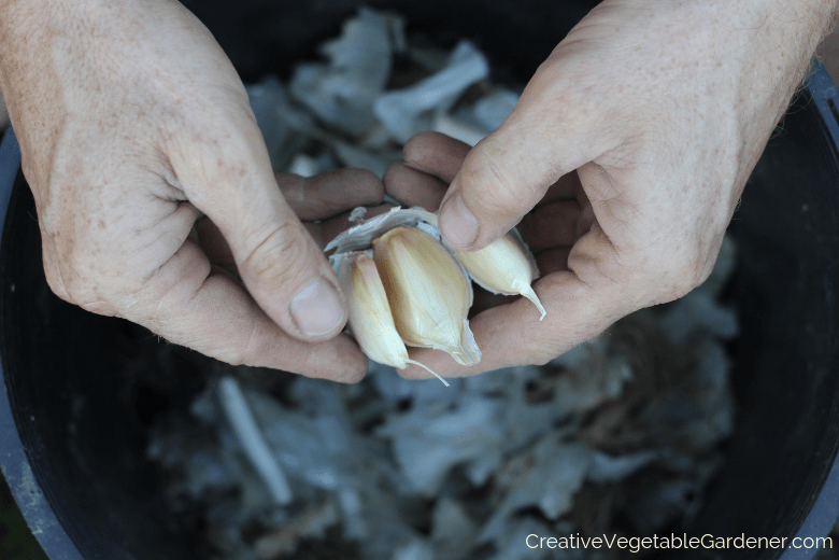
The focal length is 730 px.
Is the surface at column 468, row 416 more remote from the camera than the garlic clove with papery skin at column 426, row 293? Return a boolean. Answer: true
distance from the garlic clove with papery skin at column 426, row 293 to the garlic bulb at column 422, row 283, in inches? Answer: around 0.1 inches
How far does the surface at column 616, row 86 lie from the point of view of this shot, in inches? Answer: around 6.0 inches
what depth is the surface at column 392, row 279 at
(in inches) Answer: around 7.2 inches
Can you tell if the garlic bulb at column 422, row 283 is more than 4.4 inches away from the camera? Return a boolean. Answer: true
How far away from the viewer does the surface at column 569, row 322 sit, in inches? Answer: around 7.3 inches
Say how far the surface at column 468, row 416 is from the surface at column 569, row 322. (in inches) Answer: around 2.8 inches
